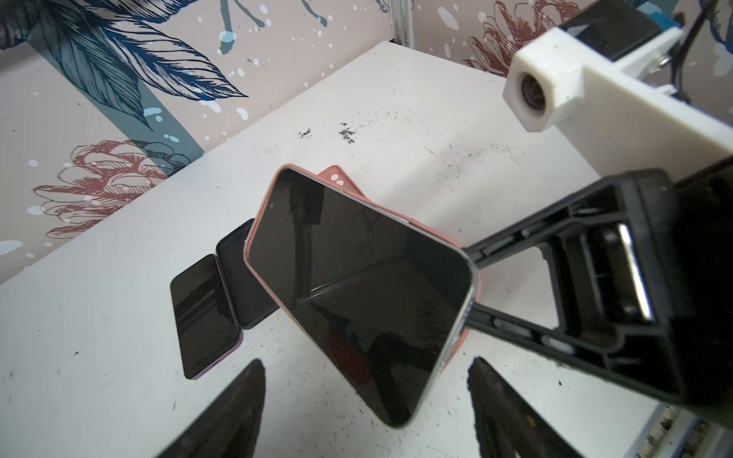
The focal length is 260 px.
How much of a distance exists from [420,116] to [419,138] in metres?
0.059

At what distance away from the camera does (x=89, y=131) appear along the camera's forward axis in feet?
1.472

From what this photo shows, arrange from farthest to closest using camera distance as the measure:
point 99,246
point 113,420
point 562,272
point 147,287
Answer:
point 99,246 > point 147,287 > point 113,420 > point 562,272

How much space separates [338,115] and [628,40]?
18.74 inches

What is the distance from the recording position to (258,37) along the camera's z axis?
526mm

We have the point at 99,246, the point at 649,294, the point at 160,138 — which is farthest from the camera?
the point at 160,138

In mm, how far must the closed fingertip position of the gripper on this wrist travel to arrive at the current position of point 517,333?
58

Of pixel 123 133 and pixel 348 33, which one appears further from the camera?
pixel 348 33

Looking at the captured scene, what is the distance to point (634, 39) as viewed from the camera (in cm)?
10.1

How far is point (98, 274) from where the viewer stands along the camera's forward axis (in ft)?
1.388

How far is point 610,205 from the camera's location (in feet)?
0.285

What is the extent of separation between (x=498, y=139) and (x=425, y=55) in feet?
1.016

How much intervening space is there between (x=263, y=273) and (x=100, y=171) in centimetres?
54.7

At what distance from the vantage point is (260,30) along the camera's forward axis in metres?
0.522

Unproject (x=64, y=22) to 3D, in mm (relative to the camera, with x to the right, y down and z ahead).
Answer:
(-441, -275, 377)

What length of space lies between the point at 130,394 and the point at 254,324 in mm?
158

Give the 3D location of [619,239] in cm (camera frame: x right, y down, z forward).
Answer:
(8.1, 0.5, 8.2)

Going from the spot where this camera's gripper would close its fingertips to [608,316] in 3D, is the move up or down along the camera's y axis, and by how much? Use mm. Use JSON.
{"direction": "up", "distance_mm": 23}

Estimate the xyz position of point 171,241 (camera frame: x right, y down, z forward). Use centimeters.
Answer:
(-32.3, 2.8, 43.0)

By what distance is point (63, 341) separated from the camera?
36.4cm

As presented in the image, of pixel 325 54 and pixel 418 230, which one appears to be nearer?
pixel 418 230

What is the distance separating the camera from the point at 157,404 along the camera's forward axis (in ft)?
0.948

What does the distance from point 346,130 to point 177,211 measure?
1.115 ft

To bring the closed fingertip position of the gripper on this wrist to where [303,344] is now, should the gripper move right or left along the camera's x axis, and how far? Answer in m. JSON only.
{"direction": "left", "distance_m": 0.068}

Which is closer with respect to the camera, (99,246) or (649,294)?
(649,294)

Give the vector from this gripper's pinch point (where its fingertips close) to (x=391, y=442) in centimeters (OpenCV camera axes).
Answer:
(2.4, 13.0, 13.4)

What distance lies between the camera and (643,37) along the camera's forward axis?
0.328ft
